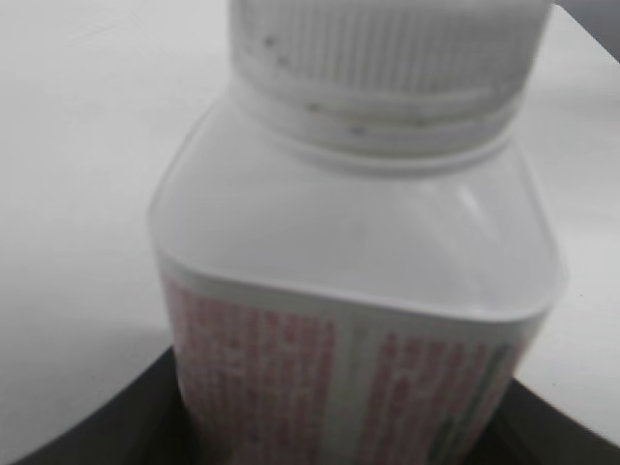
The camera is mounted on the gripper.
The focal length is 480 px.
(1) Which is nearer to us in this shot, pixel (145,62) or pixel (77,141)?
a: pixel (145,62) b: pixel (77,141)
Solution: b
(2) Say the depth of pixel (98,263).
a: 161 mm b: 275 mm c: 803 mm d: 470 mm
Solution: a
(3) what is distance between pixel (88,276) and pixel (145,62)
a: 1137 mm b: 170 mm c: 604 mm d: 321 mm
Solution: b
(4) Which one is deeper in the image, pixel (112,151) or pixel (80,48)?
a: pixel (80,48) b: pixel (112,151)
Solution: a
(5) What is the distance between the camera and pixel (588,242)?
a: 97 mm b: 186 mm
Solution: b
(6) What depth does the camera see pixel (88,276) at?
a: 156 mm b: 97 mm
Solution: a
